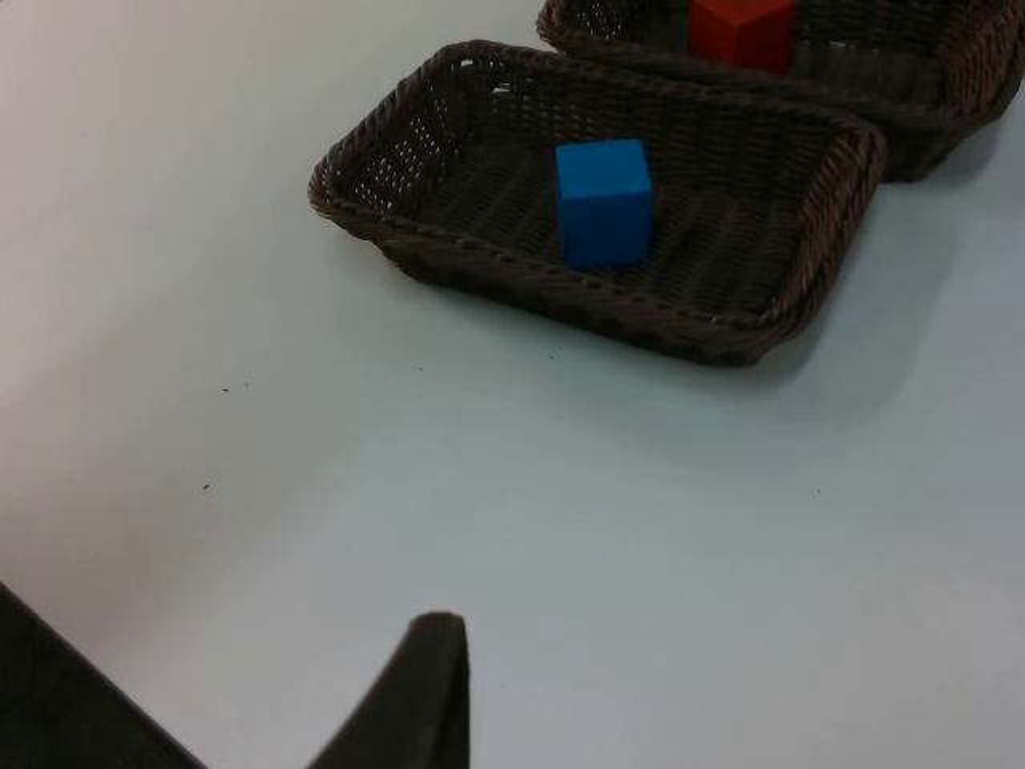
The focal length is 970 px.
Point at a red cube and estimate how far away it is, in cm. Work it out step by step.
Pixel: (742, 32)
Edge pixels: (689, 37), (793, 37)
Size in the image = 793 − 689 = 104 px
True size ≈ 6.7 cm
Depth = focal length × true size / size in the image = 970 × 6.7 / 104 = 62.5 cm
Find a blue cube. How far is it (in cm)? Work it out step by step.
Pixel: (606, 201)
Edge pixels: (602, 142), (608, 265)
Size in the image = √((608 − 602)² + (265 − 142)²) = 123 px
True size ≈ 6.8 cm
Depth = focal length × true size / size in the image = 970 × 6.8 / 123 = 53.6 cm
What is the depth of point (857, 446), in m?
0.481
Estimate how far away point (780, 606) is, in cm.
42.7
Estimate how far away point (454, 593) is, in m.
0.443
